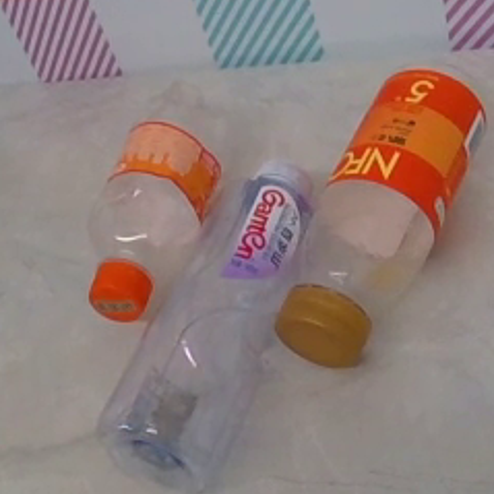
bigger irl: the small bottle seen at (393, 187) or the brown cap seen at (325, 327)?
the small bottle
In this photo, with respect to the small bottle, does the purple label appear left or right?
left
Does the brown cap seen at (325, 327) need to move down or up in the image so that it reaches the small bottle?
up
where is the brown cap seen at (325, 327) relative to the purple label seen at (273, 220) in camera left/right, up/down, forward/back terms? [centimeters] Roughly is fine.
2 cm right, 5 cm down, 4 cm back
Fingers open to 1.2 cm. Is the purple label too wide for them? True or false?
true
